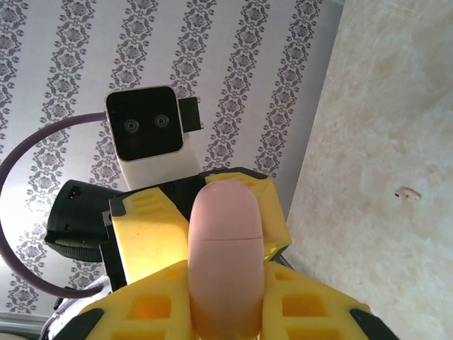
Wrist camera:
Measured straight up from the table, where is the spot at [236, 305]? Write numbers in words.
Eleven inches
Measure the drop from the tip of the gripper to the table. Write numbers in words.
Eleven inches
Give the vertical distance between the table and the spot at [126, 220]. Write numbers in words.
Thirteen inches
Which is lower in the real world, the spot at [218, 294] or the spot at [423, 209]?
The spot at [423, 209]
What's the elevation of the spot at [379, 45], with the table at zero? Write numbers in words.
Zero inches
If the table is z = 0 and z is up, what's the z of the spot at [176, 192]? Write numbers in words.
Twelve inches
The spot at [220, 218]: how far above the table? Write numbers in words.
Twelve inches
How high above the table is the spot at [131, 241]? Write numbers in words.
Twelve inches
